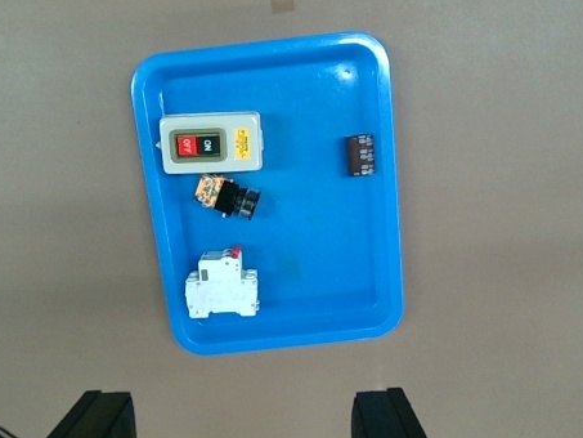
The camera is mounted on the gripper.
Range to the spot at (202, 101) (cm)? 53.3 centimeters
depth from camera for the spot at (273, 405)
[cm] 62.1 centimeters
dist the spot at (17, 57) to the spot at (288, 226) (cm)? 34.1 centimeters
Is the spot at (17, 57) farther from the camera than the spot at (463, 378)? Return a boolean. false
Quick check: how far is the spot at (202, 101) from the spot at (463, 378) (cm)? 45.7 centimeters
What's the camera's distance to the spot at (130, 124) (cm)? 53.6 centimeters
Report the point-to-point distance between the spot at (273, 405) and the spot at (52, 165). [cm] 38.8 centimeters
